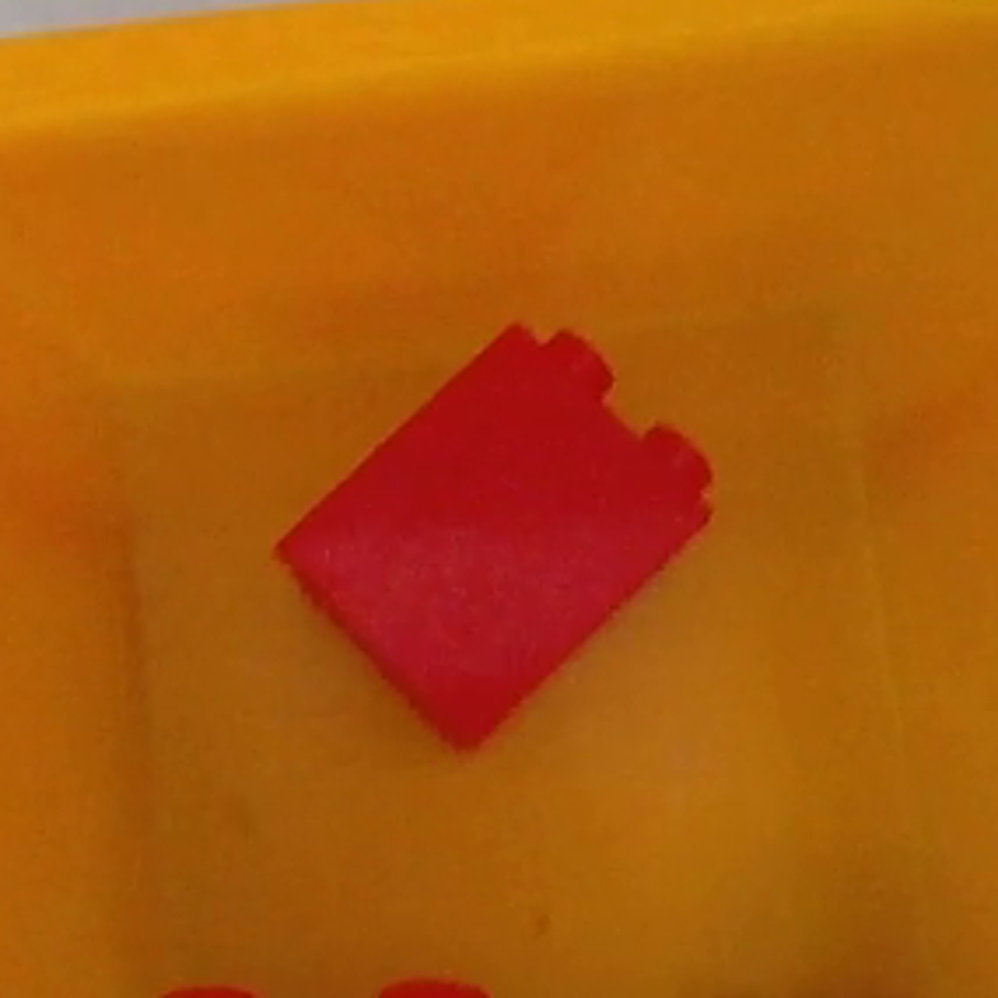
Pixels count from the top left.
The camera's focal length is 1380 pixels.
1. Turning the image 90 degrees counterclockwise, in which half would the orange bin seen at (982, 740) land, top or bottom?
top
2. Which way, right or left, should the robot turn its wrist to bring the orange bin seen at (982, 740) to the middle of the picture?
right
